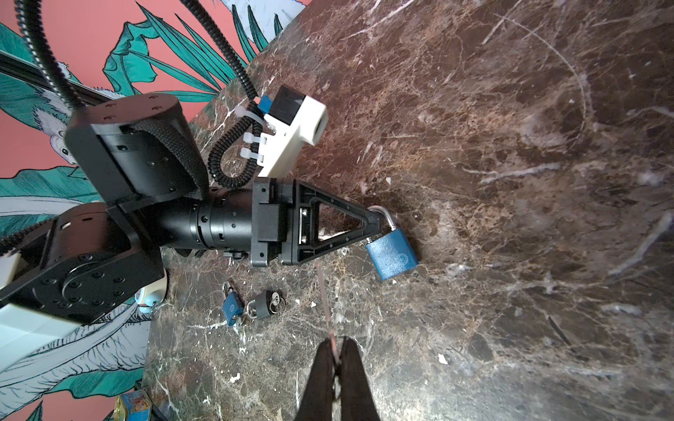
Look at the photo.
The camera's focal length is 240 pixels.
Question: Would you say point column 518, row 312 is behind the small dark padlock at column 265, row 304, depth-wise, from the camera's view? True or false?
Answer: False

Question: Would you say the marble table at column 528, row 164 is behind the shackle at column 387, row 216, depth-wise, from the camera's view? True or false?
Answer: False

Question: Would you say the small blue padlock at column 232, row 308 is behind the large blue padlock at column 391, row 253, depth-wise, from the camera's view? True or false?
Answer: True

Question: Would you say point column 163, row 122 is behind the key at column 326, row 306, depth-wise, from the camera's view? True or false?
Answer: False

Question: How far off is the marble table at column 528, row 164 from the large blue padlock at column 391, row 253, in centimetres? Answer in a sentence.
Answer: Going straight from the large blue padlock at column 391, row 253 to the marble table at column 528, row 164 covers 12.1 centimetres.

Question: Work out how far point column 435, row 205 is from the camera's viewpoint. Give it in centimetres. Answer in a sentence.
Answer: The estimated depth of point column 435, row 205 from the camera is 21.3 centimetres.

